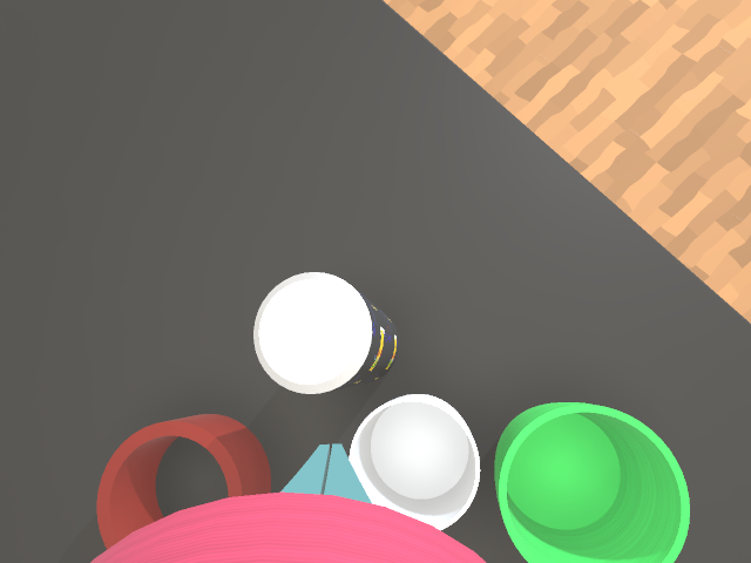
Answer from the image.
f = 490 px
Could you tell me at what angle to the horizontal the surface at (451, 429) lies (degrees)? 0
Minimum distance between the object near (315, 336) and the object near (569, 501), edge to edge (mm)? 77
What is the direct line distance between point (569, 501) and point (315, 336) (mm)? 204
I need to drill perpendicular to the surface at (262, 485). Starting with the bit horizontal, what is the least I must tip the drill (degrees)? 0
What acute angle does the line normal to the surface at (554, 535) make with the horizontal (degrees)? 6
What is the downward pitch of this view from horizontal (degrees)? 77
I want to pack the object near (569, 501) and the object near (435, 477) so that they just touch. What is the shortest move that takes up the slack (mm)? 9
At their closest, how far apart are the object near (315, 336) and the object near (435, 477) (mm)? 16
